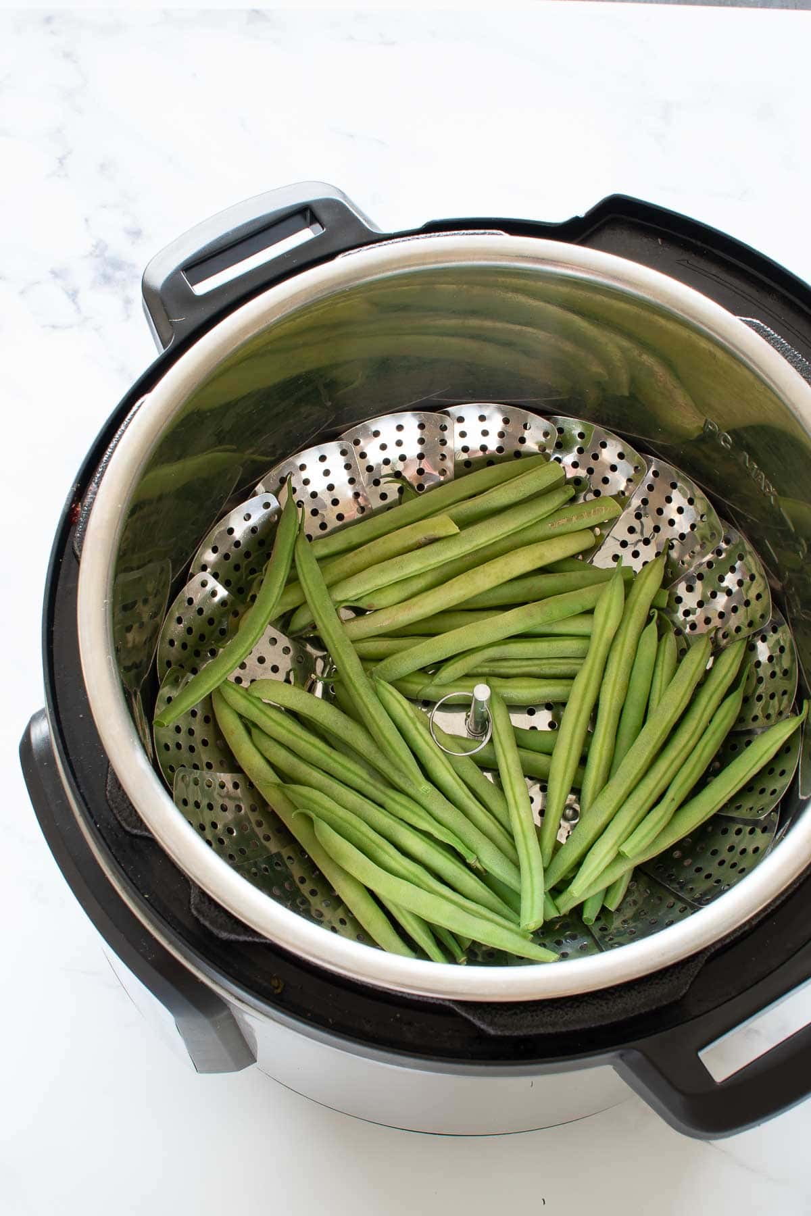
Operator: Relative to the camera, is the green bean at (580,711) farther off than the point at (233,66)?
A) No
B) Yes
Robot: A
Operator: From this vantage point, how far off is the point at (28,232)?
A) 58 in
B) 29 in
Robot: B
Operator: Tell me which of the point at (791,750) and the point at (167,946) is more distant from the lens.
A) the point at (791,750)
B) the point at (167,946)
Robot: A
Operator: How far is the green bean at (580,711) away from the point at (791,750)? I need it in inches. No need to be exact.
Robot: 3 in
